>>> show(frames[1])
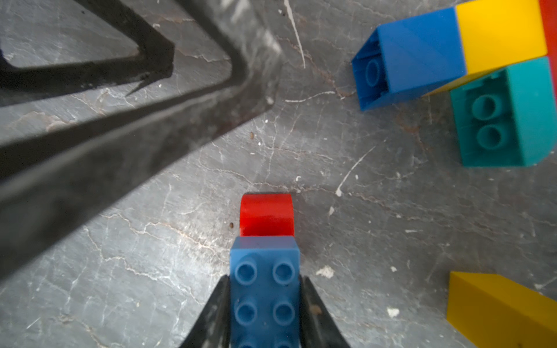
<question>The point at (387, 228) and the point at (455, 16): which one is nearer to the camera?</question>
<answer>point at (455, 16)</answer>
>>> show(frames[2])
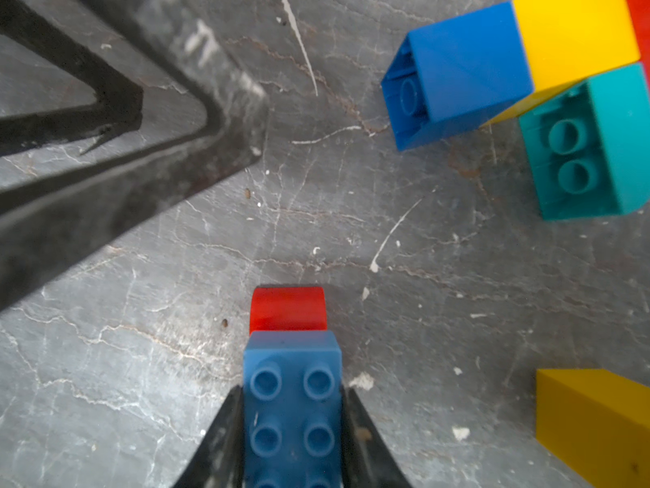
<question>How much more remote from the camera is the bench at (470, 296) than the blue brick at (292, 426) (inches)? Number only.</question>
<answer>2.2</answer>
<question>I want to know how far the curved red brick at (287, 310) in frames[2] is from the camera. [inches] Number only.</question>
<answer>3.9</answer>
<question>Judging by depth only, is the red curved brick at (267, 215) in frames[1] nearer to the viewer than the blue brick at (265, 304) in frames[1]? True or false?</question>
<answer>false</answer>
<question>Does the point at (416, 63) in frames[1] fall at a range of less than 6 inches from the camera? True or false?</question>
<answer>true</answer>
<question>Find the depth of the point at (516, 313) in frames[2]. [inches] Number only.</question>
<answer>5.4</answer>
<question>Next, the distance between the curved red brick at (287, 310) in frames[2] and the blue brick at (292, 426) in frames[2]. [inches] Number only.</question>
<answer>1.3</answer>
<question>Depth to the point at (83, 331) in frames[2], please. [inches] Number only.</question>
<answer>4.6</answer>
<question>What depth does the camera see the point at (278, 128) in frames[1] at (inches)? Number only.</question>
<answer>5.0</answer>
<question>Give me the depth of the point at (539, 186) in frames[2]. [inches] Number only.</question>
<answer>5.3</answer>
